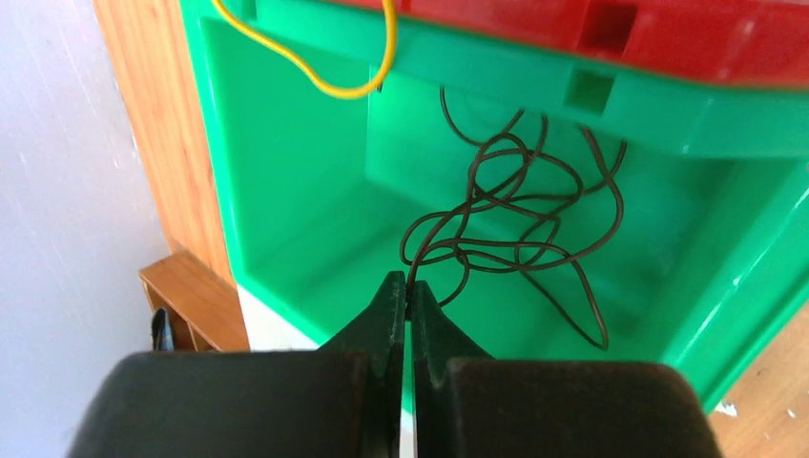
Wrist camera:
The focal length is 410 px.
Query: lateral delta fingertips to the green bin at (335, 167)
[cm] No need to be exact. Use signs: + is right.
Result: -4
Query: Still short of the green bin at (335, 167) after the jaws advance 3 cm straight ahead?
Result: Yes.
